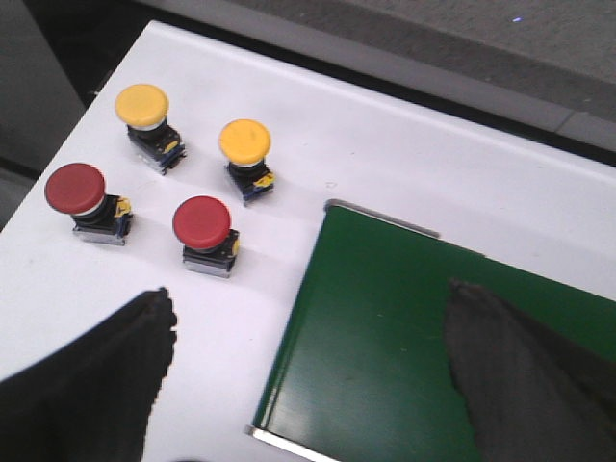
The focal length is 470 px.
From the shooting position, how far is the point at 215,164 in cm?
41.3

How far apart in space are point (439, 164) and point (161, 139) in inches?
9.55

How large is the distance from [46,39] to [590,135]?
61.9 centimetres

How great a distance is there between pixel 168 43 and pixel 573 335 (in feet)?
1.40

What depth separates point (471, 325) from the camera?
0.10 metres

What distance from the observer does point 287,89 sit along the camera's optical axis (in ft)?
1.50

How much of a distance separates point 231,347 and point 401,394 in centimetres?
12.9

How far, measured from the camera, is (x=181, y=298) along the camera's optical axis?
358 millimetres

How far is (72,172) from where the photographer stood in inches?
12.54

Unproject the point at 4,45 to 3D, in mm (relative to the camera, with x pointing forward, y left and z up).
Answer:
(636, 408, 220)

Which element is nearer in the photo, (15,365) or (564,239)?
(15,365)

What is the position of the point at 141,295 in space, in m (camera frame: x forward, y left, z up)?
(0.106, 0.037, -0.019)

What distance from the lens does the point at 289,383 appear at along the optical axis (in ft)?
0.91

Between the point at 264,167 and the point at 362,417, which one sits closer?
the point at 362,417

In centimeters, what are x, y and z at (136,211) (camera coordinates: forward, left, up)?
(38.8, 14.1, -0.1)

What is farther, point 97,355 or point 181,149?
point 181,149

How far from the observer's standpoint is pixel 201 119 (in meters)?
0.43

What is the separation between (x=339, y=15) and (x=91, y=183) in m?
0.24

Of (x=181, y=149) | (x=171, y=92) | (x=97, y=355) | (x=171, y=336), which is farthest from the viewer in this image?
(x=171, y=92)

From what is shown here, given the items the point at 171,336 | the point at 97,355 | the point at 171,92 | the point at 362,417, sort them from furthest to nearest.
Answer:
1. the point at 171,92
2. the point at 362,417
3. the point at 171,336
4. the point at 97,355

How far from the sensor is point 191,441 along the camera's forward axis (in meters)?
0.32

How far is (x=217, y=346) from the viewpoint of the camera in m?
0.34

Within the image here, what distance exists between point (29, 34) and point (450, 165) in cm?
53.5
